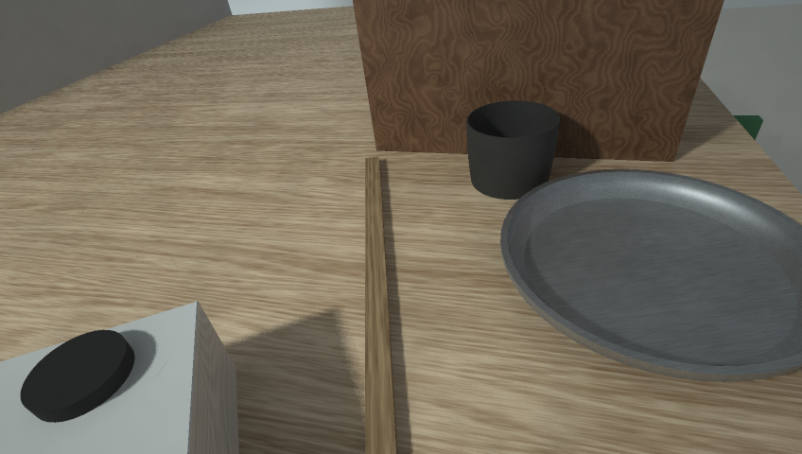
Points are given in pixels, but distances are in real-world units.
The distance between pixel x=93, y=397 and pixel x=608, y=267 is 10.2 inches.
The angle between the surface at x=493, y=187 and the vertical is 6 deg.
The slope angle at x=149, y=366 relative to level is 0 deg.
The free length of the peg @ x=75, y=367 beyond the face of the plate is 0.3 inches.
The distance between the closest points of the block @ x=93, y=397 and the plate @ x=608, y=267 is 6.1 inches.
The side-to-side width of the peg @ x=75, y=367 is 1.5 inches.
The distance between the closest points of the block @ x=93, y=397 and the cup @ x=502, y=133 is 8.3 inches.
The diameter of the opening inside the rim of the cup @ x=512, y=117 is 2.6 inches.
